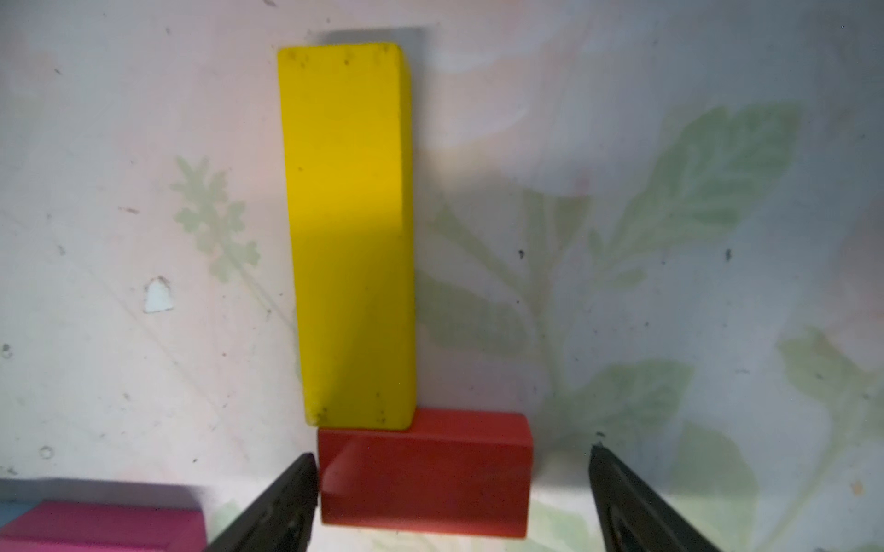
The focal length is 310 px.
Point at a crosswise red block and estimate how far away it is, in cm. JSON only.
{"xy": [425, 478], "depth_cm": 8.7}
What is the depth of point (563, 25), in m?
0.081
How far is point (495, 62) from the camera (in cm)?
8.3
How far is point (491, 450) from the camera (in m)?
0.083
